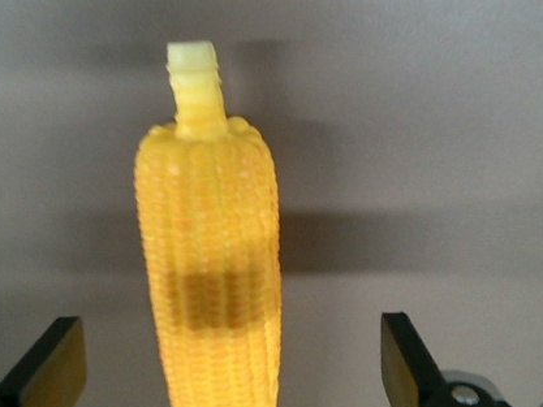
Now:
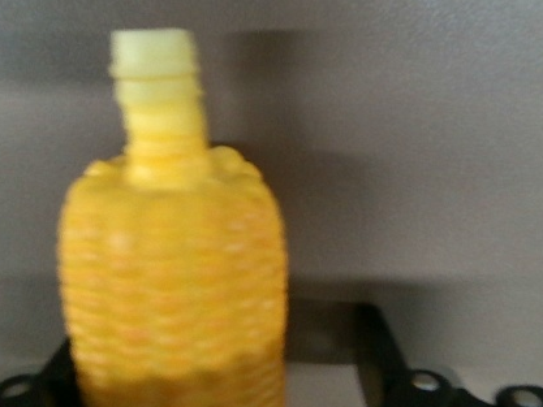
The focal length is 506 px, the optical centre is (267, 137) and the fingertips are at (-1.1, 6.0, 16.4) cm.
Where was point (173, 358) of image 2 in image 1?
[207, 240]
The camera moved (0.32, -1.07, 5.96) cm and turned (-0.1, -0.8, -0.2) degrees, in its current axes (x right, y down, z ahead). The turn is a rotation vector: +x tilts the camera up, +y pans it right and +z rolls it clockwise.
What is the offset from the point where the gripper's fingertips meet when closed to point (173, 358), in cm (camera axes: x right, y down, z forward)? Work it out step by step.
Match in image 1: (207, 240)
Lens distortion: small
Corrected for the turn = (207, 240) rotated by (0.1, 0.8, 0.2) degrees = (214, 239)
Disparity in y = 239 - 358 = -119 px
Pixels from centre = 239 - 137 = 102 px
Depth = (focal length · move down - pixels from centre · move ahead) / disparity = (506 · (-1.07) - 102 · 5.96) / (-119) = (-541.42 - 607.92) / (-119) = -1149.34 / (-119) = 9.7 cm
Right of the camera = (x - centre x) · depth / focal length = (173 - 267) · 9.7 / 506 = -1.8 cm
Down from the camera = (y - centre y) · depth / focal length = (358 - 137) · 9.7 / 506 = 4.2 cm
Offset = (right, down, depth) - fingertips = (-1.8, 4.2, 9.7) - (-1.1, 6.0, 16.4) = (-0.7, -1.8, -6.7) cm
Is that point where the fingertips would close? no
